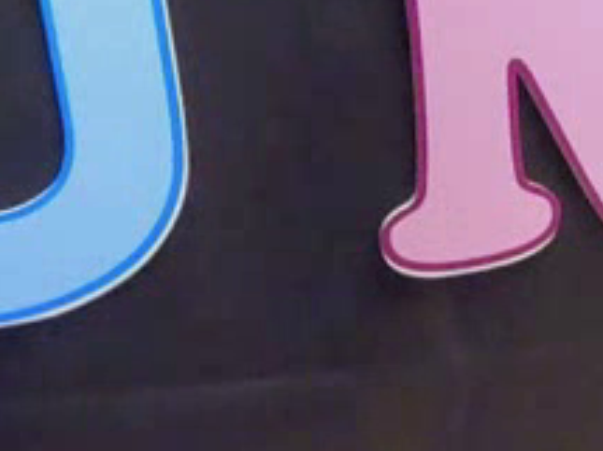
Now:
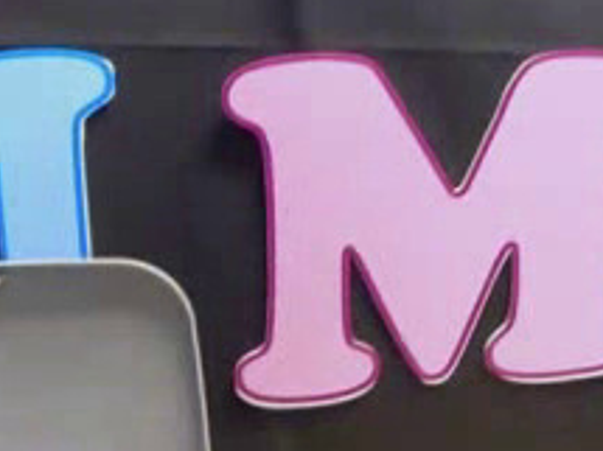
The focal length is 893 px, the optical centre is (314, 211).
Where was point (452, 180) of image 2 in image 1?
out of view
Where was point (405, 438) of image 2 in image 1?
[582, 304]
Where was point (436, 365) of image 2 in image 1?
out of view
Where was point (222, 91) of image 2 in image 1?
out of view
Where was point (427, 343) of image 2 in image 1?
out of view
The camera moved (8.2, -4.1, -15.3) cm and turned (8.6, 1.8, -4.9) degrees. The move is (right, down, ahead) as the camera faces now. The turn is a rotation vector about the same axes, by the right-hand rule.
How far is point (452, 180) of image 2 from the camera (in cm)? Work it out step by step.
Match in image 1: out of view, so can't triangulate
Estimated depth: about 71.2 cm
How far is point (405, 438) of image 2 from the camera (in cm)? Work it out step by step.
Match in image 1: (582, 304)
Lens distortion: too large to triangulate
Estimated depth: about 73.0 cm
